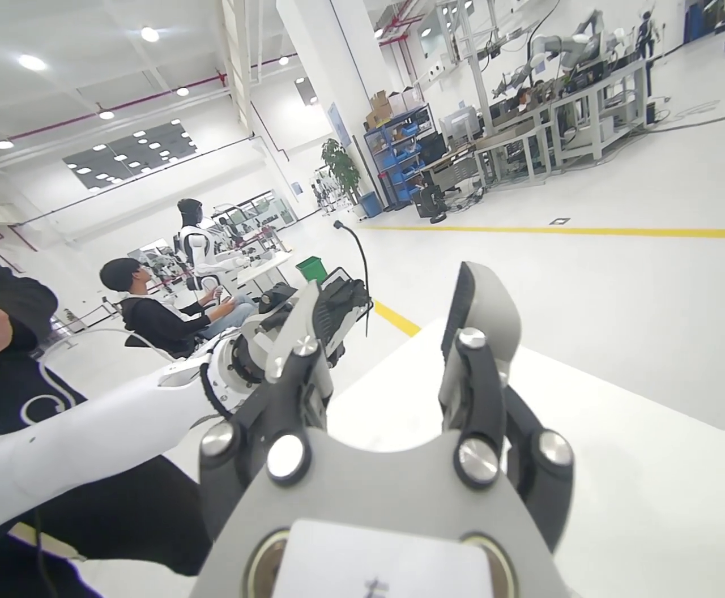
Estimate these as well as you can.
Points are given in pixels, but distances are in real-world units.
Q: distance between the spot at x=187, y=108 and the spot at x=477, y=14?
551cm
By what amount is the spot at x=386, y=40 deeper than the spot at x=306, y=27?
218cm
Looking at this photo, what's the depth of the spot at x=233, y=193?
565cm
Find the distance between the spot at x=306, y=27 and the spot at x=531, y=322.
495cm
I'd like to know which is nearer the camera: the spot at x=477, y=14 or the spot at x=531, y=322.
The spot at x=531, y=322
